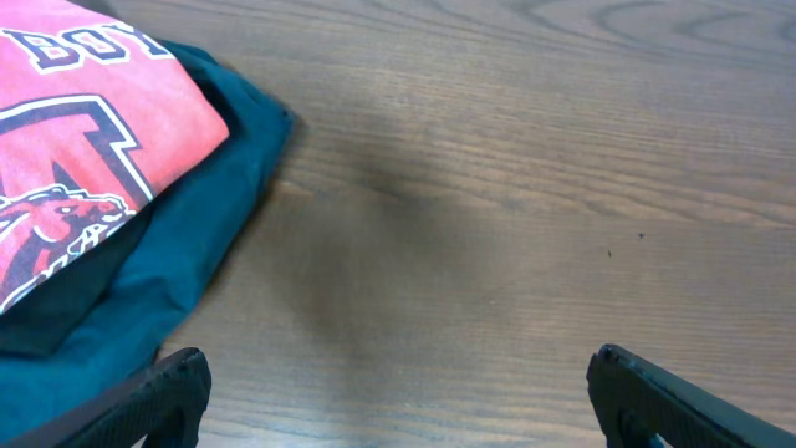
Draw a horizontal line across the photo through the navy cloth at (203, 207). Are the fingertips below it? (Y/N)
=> Y
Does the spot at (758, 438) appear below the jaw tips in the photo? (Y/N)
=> Y
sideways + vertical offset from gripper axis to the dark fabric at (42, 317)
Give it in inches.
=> 7.4 inches to the left, then 2.5 inches down
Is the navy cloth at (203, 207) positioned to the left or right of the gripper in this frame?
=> left
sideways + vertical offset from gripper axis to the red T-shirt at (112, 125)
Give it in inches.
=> 5.5 inches to the left, then 1.2 inches up
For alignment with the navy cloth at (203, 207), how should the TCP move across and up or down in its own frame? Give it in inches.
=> 5.0 inches to the left, then 1.2 inches down
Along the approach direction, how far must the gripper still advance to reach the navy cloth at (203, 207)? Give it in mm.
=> approximately 167 millimeters
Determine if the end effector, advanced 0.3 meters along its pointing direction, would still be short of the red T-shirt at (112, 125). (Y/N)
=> N
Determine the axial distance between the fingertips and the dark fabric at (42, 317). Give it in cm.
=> approximately 9.6 centimeters
